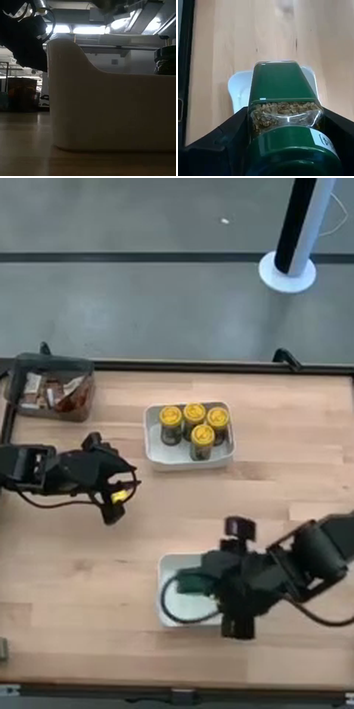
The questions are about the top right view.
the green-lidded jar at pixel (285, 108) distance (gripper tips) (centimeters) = 2.5
